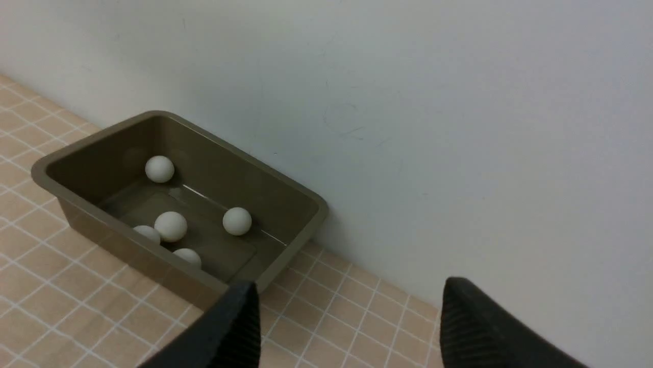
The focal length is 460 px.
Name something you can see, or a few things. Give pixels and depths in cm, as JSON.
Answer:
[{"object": "white wall", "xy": [458, 127], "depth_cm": 54.6}, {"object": "light coffee tablecloth", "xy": [326, 317], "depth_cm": 60.9}]

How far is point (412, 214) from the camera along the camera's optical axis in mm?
628

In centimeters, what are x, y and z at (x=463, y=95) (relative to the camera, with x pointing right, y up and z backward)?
(14.4, 10.9, -52.6)

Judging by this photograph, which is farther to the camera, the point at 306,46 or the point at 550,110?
the point at 306,46

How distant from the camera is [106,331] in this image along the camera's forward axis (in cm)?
49.9

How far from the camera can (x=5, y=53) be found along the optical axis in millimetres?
761

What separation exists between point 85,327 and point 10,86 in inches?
19.34

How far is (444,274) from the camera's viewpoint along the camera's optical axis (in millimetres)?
657

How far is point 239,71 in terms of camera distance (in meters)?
0.619

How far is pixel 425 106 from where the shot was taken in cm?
54.9

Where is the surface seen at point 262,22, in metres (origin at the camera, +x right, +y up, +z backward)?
(-0.091, 0.209, -0.573)

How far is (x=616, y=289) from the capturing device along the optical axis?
573 mm

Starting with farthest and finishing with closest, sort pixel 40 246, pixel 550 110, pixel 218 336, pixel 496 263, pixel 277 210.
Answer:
pixel 277 210 → pixel 496 263 → pixel 40 246 → pixel 550 110 → pixel 218 336

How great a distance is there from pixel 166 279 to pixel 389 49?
0.371 meters

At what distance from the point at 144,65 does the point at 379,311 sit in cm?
48.6

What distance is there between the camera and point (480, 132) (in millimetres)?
539

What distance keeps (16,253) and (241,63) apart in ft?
1.153

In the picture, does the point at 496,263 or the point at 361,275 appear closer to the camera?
the point at 496,263
